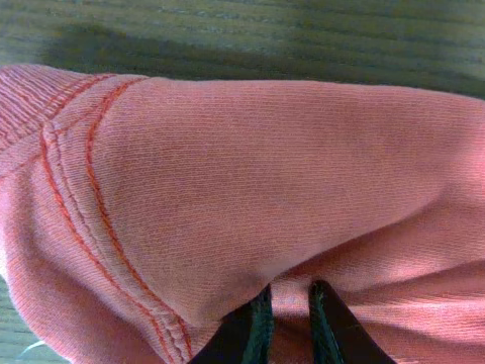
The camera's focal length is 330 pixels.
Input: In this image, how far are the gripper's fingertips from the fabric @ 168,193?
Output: 0.045 m
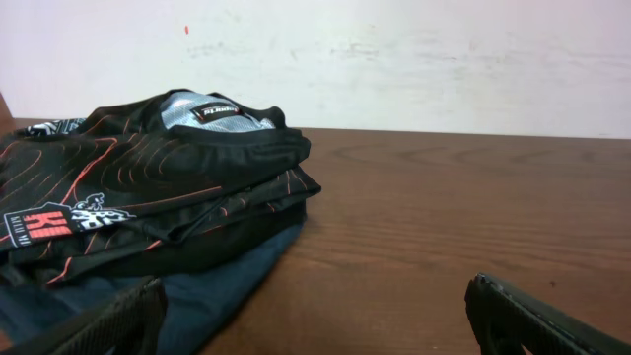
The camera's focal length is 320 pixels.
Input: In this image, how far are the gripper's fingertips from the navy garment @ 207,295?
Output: 0.170 m
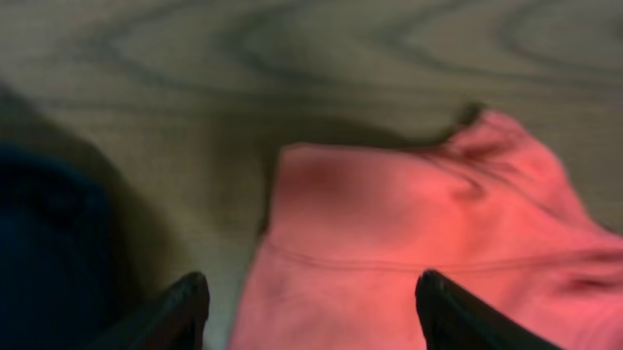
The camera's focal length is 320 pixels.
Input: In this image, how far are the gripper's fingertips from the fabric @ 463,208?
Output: 0.153 m
